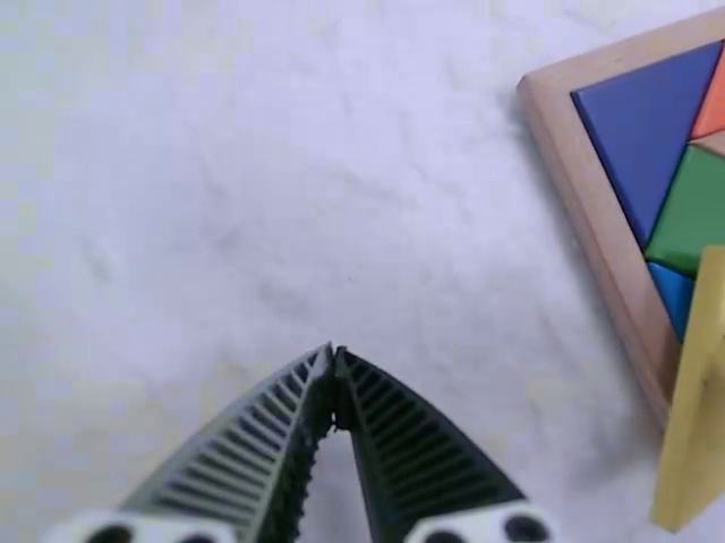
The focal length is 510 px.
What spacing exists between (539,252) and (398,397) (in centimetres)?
6.6

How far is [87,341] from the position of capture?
0.152 m

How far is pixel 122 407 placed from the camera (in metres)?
0.147

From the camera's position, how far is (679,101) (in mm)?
137

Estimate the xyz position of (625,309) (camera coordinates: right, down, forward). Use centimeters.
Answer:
(7.1, 0.9, 13.7)

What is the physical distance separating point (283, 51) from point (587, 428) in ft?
0.467

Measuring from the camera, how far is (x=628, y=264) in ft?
0.447

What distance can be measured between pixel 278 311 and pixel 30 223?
0.084 m

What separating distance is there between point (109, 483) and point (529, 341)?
0.406 ft

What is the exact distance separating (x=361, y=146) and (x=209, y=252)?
0.056m

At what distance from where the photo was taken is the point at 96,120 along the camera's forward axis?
16.2cm

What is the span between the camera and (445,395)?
14.1cm

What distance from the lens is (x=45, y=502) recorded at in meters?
0.144

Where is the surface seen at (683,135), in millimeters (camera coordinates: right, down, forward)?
(85, -37, 136)

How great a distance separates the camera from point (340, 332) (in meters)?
0.146

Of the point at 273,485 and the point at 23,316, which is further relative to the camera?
the point at 23,316

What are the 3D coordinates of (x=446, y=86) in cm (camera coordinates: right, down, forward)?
(2.6, -5.7, 15.6)

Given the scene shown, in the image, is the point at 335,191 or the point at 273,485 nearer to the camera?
the point at 273,485

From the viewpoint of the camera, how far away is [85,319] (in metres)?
0.153

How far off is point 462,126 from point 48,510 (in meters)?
0.163

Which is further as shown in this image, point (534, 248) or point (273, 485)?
point (534, 248)
